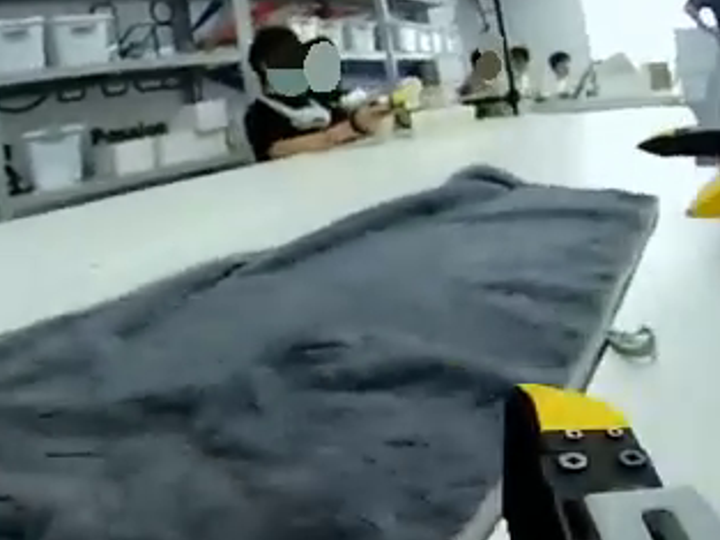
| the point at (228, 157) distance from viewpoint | 2536 mm. |
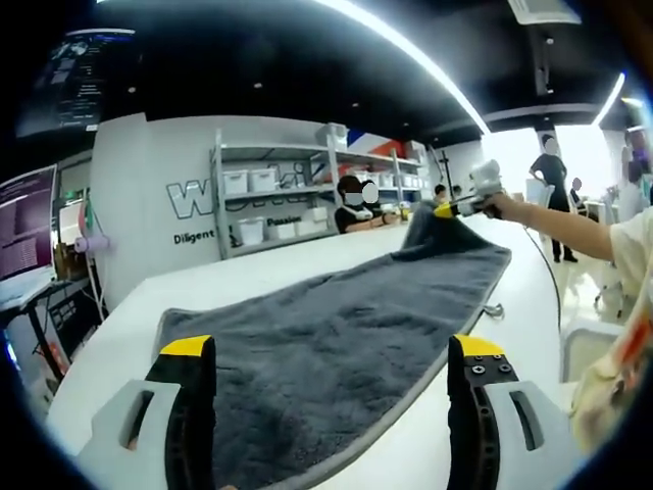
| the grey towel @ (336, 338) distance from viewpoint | 219 mm. |
